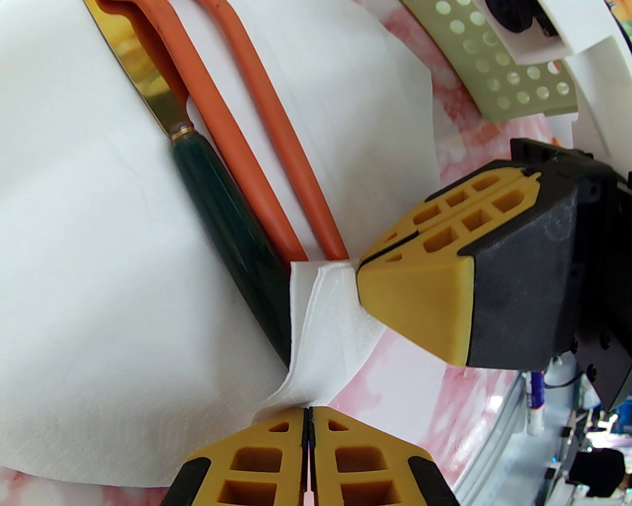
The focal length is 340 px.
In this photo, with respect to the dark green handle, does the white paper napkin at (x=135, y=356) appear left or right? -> left
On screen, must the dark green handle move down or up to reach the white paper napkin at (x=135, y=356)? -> down
